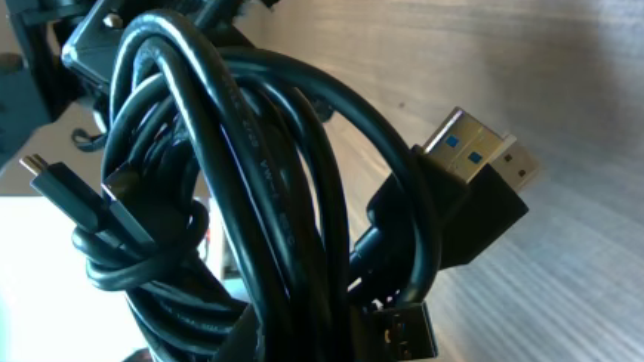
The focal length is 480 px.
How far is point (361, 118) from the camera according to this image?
120 mm

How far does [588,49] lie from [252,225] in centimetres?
20.2

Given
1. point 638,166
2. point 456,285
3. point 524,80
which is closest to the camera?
point 638,166

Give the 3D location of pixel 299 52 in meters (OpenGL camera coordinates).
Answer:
(-0.030, 0.174, -0.636)

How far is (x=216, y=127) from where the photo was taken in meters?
0.088

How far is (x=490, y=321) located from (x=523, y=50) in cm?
15.8

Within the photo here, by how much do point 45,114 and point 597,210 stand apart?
301 millimetres

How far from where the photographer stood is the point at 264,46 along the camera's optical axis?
83.2 centimetres

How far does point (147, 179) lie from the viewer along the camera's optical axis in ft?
0.440

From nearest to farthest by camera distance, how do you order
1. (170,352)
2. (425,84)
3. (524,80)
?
(170,352) < (524,80) < (425,84)

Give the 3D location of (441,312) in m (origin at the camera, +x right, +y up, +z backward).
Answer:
(0.083, -0.091, -0.342)

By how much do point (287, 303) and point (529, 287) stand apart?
21.5 cm

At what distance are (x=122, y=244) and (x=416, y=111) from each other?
0.270m

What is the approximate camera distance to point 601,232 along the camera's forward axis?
0.219m

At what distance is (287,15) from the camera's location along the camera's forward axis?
0.686m

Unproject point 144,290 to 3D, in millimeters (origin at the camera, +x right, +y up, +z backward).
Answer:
(-50, -31, -137)

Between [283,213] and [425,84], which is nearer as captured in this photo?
[283,213]

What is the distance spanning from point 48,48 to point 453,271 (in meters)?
0.296

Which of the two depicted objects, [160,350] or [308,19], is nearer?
[160,350]

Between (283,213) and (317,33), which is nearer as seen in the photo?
(283,213)

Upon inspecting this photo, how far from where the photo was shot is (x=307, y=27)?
60.6cm

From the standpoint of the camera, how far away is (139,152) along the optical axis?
0.131 m

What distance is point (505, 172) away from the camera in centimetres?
16.3
